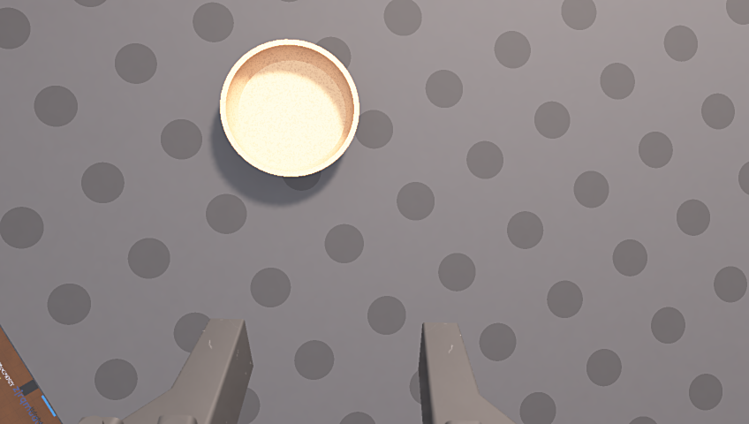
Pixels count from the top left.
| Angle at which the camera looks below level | 84 degrees |
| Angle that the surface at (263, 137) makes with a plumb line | 90 degrees |
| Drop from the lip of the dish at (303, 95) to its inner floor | 13 mm |
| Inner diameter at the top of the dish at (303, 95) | 63 mm |
